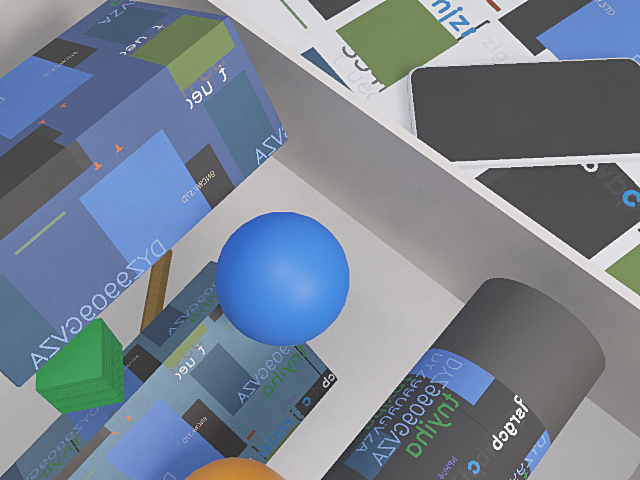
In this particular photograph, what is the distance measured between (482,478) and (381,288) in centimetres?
17.0

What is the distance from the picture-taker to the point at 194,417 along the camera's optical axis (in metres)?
0.336

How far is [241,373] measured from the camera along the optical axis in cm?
34.5

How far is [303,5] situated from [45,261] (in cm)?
29.1

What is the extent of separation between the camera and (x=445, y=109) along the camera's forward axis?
18.16 inches

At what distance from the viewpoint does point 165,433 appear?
1.080 ft

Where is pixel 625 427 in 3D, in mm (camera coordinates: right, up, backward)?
(160, -98, -392)

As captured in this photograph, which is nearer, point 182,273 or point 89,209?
point 89,209

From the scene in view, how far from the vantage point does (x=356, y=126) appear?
0.347 metres

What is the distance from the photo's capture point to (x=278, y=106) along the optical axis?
392mm

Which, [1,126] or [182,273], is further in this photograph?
[182,273]

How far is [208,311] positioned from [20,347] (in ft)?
0.267

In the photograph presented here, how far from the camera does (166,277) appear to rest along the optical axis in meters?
0.420

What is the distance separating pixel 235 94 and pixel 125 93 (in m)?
0.050

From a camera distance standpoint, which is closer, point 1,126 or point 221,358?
point 1,126

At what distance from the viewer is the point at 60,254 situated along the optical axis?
0.285m

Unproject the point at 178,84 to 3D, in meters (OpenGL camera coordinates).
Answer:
(-0.056, 0.062, -0.298)

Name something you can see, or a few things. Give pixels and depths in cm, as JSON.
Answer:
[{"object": "block", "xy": [84, 371], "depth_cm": 29.9}]
